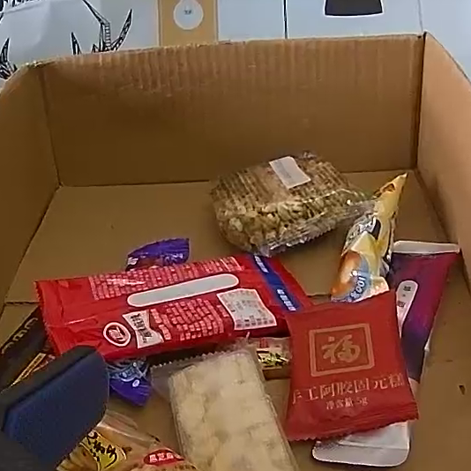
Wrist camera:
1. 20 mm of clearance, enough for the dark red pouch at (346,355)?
no
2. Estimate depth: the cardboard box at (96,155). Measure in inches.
about 17.9 in
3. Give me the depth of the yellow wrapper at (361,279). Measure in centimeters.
about 33.7 cm
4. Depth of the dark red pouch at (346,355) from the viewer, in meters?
about 0.286 m
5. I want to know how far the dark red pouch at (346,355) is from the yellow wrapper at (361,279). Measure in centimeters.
about 5.9 cm
